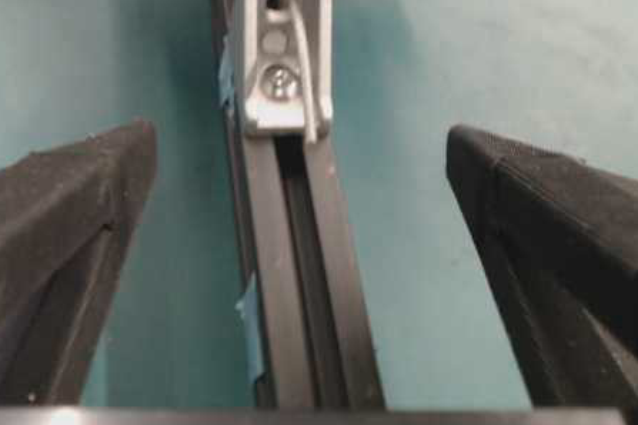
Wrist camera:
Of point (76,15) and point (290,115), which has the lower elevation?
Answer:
Point (76,15)
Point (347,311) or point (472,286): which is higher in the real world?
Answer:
Point (347,311)
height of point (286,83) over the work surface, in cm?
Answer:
4.0cm
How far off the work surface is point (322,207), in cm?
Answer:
3.6cm
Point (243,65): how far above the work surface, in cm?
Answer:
4.5cm
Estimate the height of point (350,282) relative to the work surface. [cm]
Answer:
3.6cm
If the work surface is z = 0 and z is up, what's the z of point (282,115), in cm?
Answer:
3.9cm
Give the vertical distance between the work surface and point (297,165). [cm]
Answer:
3.3cm
